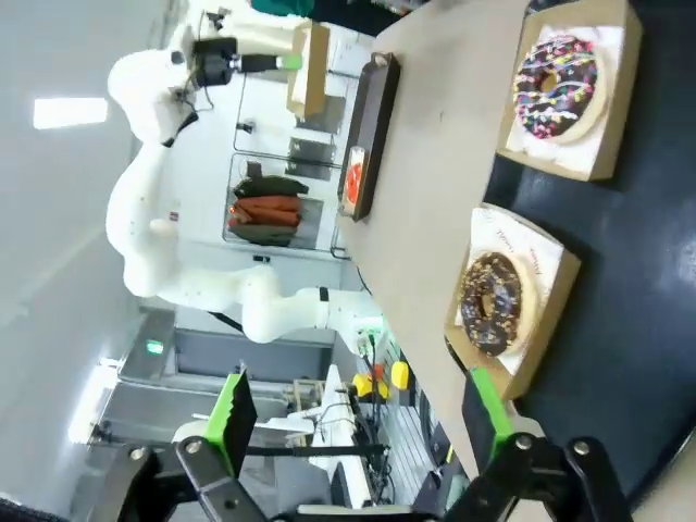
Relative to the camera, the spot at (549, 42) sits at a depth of 0.26 m.
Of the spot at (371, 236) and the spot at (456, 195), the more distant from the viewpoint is the spot at (371, 236).
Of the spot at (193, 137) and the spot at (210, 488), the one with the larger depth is the spot at (193, 137).
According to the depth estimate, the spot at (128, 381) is 3.52 m from the camera.
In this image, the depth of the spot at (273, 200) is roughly 3.93 m.
